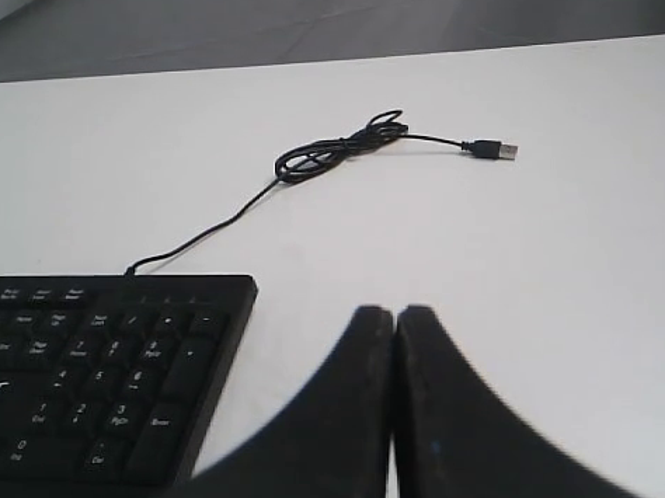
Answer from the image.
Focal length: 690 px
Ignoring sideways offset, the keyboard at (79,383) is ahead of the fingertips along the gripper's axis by 17.5cm.
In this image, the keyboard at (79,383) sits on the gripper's left.
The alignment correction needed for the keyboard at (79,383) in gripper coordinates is 14.2cm to the left and 12.1cm down.
